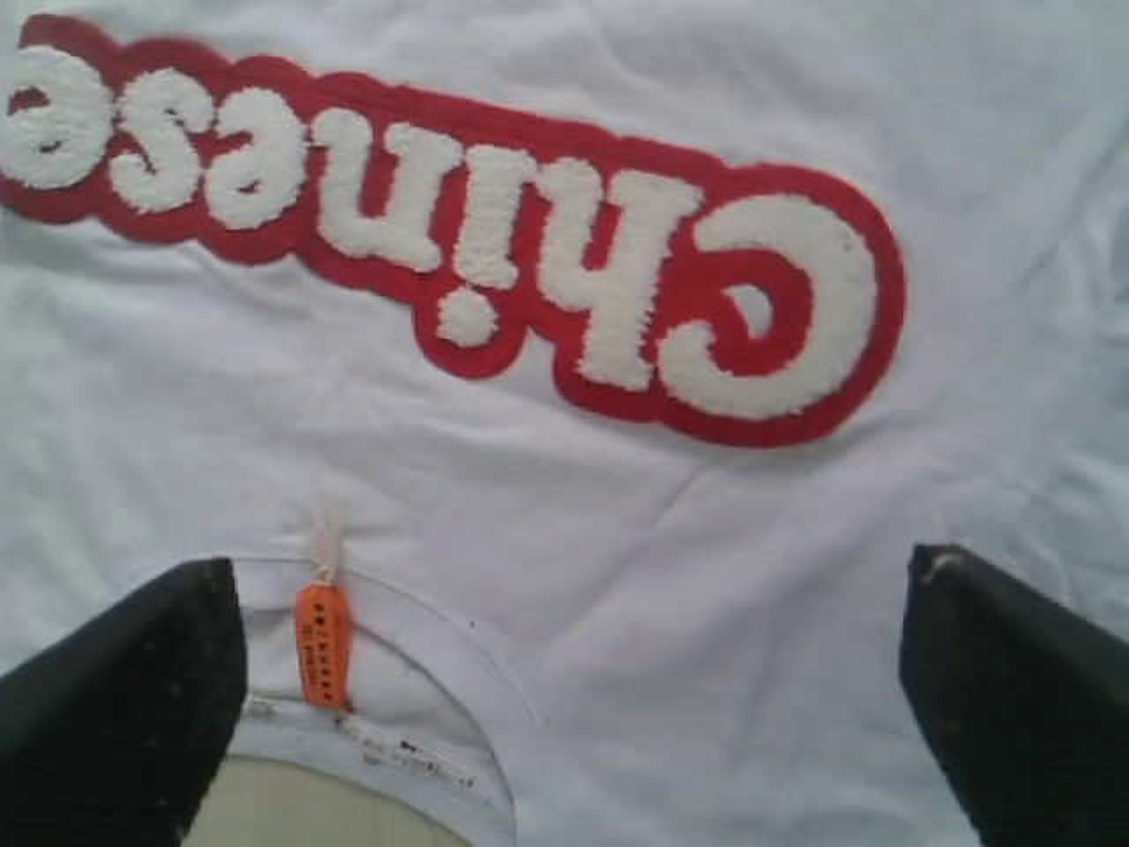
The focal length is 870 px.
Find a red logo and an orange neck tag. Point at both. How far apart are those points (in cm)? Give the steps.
Red logo: pixel (477, 223), depth: about 27.7 cm
Orange neck tag: pixel (321, 646), depth: about 29.7 cm
Difference across the image: about 15.1 cm
Depth difference = 29.7 - 27.7 = 2.0 cm
Total distance = sqrt(difference across the image^2 + depth difference^2) = sqrt(15.1^2 + 2.0^2) = 15.2 cm
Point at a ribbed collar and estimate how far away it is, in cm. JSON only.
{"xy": [452, 653], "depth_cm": 30.1}
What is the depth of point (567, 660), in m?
0.29
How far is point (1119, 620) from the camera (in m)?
0.26
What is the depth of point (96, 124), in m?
0.29
